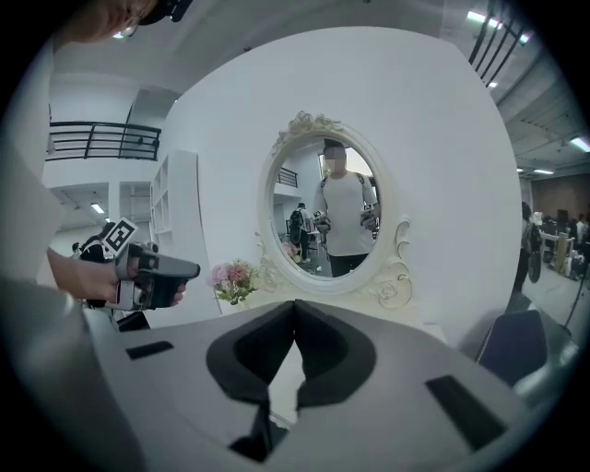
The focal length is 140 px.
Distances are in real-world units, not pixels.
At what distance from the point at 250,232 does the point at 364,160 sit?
0.595 m

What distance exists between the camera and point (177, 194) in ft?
2.757

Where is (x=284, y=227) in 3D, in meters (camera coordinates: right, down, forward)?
(-0.047, -0.032, 0.615)

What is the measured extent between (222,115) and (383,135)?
3.380ft

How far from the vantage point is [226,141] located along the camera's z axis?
731 millimetres

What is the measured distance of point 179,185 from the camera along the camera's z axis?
2.788 ft

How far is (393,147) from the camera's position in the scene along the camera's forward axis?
1.074ft

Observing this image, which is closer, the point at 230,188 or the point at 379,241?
the point at 379,241

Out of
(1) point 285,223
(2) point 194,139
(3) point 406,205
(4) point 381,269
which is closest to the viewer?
(3) point 406,205

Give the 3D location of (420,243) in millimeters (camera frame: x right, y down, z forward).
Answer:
(375, 28, 330)

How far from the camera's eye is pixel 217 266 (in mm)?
499

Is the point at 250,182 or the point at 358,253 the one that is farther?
the point at 250,182

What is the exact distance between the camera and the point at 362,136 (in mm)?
358

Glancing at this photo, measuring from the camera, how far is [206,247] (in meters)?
1.023

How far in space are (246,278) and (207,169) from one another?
0.900 meters

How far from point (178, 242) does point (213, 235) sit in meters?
0.279

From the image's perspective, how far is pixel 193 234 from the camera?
95.0 centimetres
